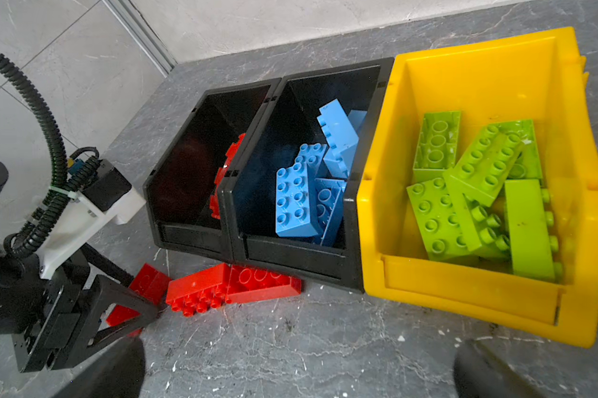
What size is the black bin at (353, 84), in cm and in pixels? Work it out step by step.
Real size ~ 17.8 cm
Edge pixels: (287, 273), (313, 71)
Size in pixels = sqrt((313 - 287)**2 + (273 - 71)**2) = 204 px
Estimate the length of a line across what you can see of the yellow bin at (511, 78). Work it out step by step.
Real size ~ 18.3 cm
Edge pixels: (469, 315), (513, 37)
Size in pixels = sqrt((513 - 469)**2 + (315 - 37)**2) = 281 px
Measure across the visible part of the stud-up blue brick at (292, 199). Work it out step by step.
Real size ~ 3.6 cm
Edge pixels: (276, 199), (316, 199)
Size in pixels = 316 - 276 = 40 px
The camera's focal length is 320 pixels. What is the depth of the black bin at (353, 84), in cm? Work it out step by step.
Distance from the camera = focal length * real size / size in pixels = 320 * 17.8 / 204 = 27.9 cm
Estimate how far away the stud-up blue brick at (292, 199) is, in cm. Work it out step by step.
Distance from the camera = focal length * real size / size in pixels = 320 * 3.6 / 40 = 28.8 cm
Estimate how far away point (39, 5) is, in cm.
62.0
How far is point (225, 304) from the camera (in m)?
0.299
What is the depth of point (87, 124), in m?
0.700
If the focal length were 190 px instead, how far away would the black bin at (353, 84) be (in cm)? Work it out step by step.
Distance from the camera = focal length * real size / size in pixels = 190 * 17.8 / 204 = 16.6 cm
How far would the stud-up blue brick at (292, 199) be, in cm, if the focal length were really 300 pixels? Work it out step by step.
Distance from the camera = focal length * real size / size in pixels = 300 * 3.6 / 40 = 27.0 cm
